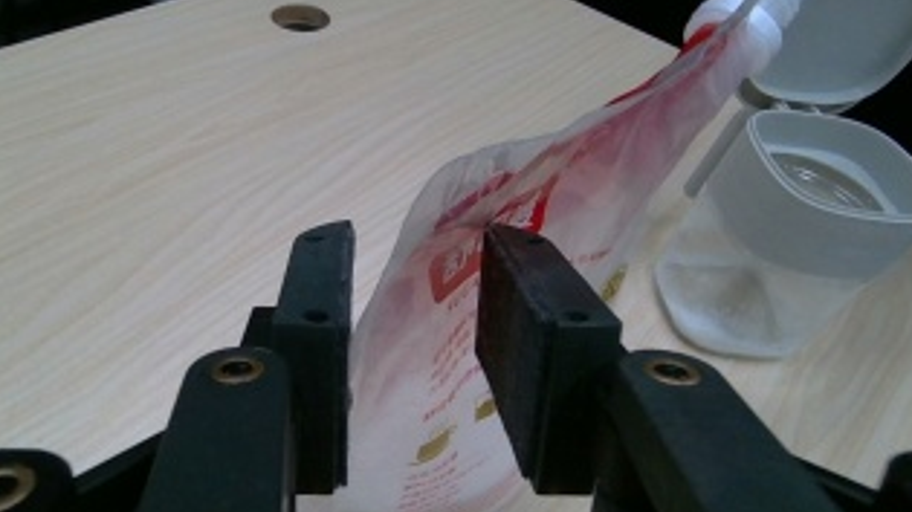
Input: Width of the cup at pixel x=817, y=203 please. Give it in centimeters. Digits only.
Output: 8.6
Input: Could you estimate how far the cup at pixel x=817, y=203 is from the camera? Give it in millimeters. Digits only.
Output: 257
